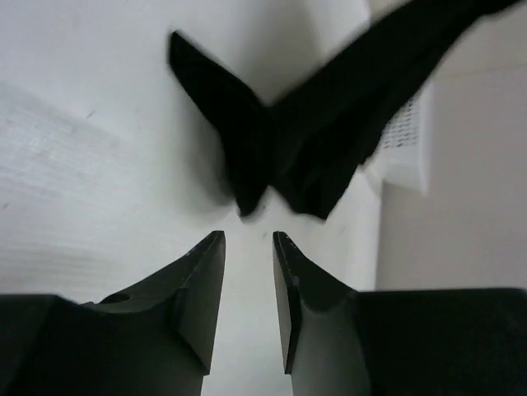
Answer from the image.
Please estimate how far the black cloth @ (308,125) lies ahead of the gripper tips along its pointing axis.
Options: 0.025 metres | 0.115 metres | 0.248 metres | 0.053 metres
0.115 metres
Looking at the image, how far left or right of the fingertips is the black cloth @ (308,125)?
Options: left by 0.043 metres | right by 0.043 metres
right by 0.043 metres
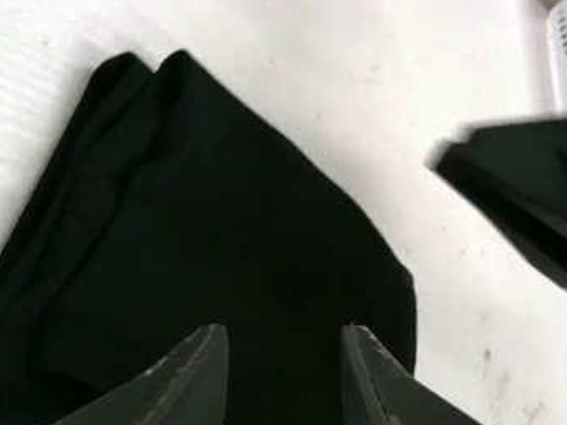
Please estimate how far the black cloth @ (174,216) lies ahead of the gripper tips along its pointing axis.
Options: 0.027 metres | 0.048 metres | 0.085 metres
0.085 metres
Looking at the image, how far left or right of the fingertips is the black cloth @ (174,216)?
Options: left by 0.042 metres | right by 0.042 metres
left by 0.042 metres
